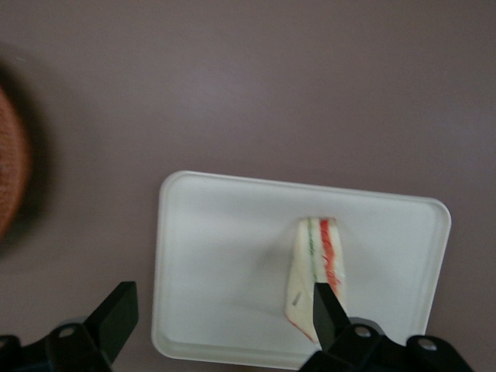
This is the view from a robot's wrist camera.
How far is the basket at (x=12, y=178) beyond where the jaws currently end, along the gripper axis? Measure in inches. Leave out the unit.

6.9

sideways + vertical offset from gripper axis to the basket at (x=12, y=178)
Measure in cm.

left: 24.9, up: 3.7

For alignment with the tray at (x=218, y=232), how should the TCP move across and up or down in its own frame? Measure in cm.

left: 2.9, down: 4.3

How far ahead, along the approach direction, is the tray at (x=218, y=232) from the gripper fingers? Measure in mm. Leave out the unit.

230

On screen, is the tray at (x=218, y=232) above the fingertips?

yes

